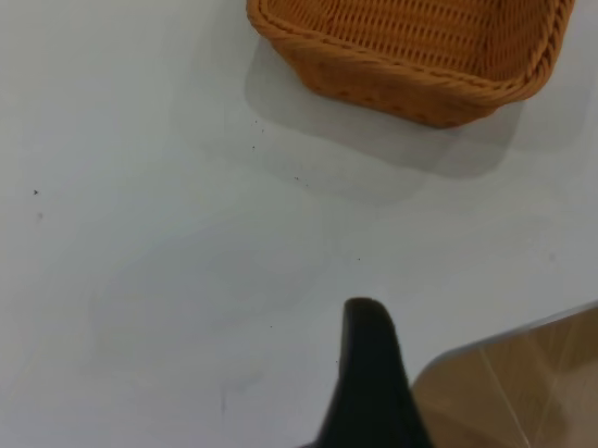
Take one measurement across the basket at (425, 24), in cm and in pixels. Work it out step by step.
Physical size: about 19.6 cm
Edges: (254, 26), (565, 26)
Size in the image = 565 - 254 = 311 px
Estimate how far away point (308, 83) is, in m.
0.503
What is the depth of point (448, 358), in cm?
42.4
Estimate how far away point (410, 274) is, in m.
0.447
